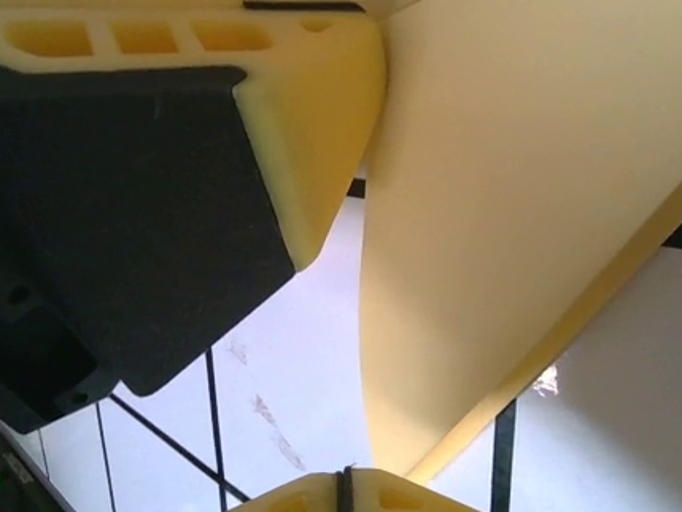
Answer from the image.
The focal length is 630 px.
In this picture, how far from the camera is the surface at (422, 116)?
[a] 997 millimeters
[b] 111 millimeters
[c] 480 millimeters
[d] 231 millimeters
[b]
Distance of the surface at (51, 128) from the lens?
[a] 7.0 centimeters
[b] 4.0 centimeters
[a]
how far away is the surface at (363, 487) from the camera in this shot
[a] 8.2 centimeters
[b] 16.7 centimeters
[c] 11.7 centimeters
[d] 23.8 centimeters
[a]
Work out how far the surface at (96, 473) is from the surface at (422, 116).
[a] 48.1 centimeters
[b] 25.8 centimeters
[b]
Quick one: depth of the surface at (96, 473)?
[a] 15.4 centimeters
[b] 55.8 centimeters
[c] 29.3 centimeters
[c]
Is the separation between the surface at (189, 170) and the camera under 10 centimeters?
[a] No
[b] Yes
[b]
